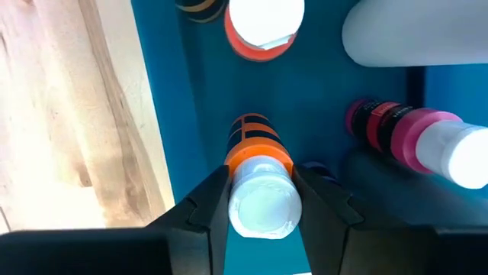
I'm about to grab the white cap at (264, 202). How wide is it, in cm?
2.4 centimetres.

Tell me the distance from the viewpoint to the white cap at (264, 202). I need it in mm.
86 millimetres.

